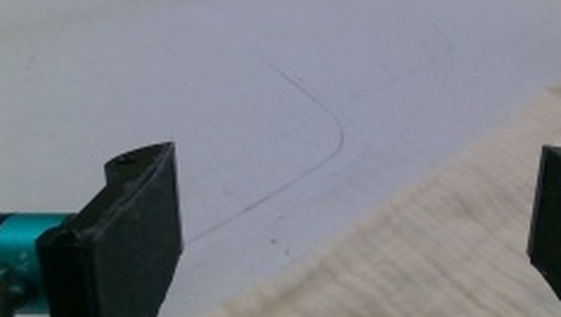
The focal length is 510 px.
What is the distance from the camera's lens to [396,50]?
1.054 ft

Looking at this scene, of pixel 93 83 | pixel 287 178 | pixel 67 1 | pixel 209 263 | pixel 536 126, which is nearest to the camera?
pixel 209 263

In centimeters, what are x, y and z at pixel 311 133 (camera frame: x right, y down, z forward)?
(1.5, -1.2, 24.9)

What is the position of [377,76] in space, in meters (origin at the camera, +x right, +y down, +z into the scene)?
(0.057, -0.048, 0.296)

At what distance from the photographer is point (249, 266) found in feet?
0.62

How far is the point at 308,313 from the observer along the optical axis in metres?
0.18

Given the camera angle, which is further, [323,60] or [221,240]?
[323,60]

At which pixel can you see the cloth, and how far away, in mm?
(467, 303), 189 mm

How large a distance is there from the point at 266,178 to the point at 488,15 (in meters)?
0.26

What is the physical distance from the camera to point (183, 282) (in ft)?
0.59

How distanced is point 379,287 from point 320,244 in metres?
0.03

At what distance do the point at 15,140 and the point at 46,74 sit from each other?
1.92 inches

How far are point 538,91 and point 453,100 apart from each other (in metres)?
0.07

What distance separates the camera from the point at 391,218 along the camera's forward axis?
0.21 metres

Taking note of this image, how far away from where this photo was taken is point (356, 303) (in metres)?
0.18

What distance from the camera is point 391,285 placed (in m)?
0.19

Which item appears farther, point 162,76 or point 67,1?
point 67,1

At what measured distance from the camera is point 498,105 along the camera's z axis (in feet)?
0.96
